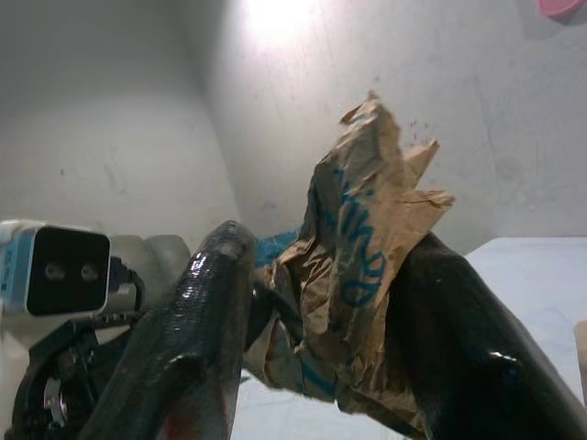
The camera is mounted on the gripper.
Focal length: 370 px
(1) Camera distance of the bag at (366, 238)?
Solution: 7.0cm.
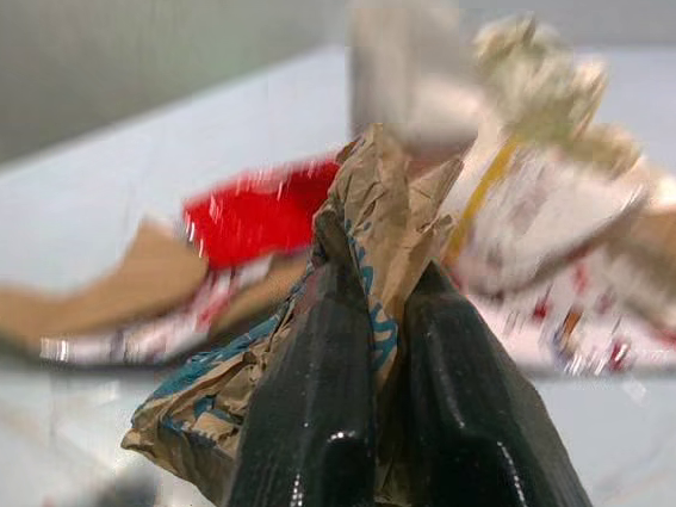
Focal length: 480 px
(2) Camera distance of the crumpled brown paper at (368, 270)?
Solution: 7.6cm.
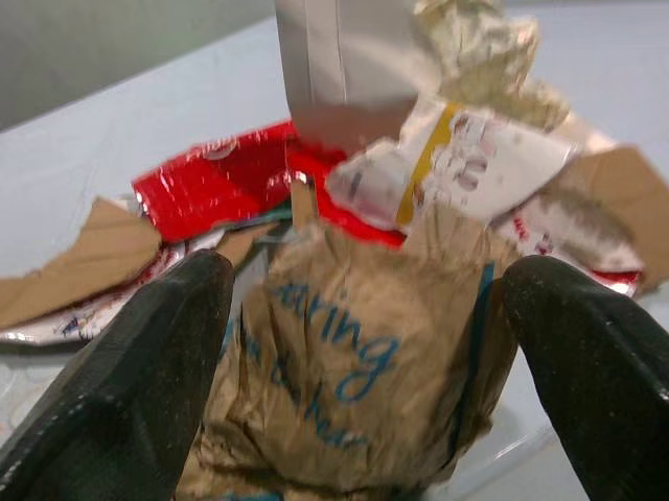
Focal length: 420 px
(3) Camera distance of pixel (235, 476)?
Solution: 12.0cm.
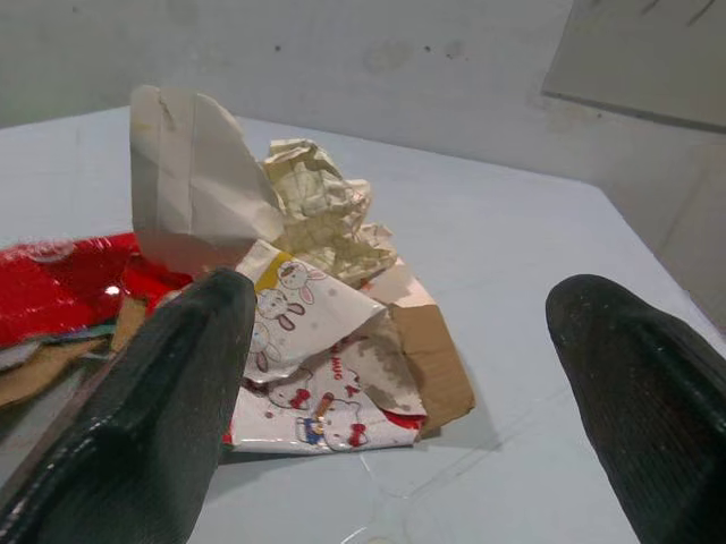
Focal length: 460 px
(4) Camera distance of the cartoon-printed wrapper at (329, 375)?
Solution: 23.8cm.
